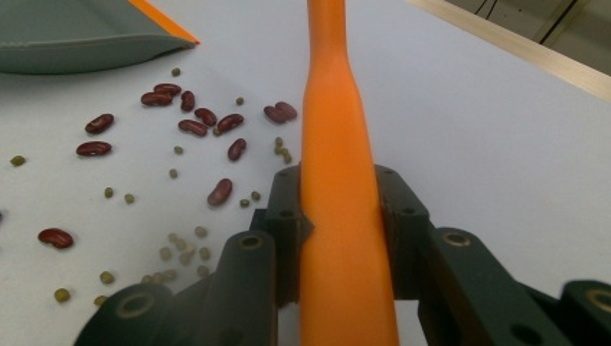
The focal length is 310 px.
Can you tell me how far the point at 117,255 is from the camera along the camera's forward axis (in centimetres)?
13.4

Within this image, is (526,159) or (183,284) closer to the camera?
(183,284)

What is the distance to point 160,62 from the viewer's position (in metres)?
0.21

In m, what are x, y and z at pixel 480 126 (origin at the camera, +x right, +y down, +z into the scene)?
(0.123, -0.032, 0.218)

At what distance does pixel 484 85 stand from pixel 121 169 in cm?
26.2

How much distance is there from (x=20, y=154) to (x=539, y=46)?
0.46 m

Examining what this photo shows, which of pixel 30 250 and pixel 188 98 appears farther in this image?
pixel 188 98

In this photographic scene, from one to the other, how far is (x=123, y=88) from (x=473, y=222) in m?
0.22

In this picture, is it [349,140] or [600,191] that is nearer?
[349,140]

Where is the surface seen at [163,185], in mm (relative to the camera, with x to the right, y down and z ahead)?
(-71, 7, 158)

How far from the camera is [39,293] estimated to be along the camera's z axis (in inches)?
4.80

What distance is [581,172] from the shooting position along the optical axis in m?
0.20

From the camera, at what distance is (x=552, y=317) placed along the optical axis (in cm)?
5.9

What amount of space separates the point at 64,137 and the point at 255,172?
0.345 ft

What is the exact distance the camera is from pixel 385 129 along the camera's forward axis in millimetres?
203

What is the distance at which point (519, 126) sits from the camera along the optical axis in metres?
0.22

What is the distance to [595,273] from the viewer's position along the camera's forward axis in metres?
0.16

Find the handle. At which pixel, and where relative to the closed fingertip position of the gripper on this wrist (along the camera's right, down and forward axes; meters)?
[339,202], offset (0.000, 0.001, -0.034)
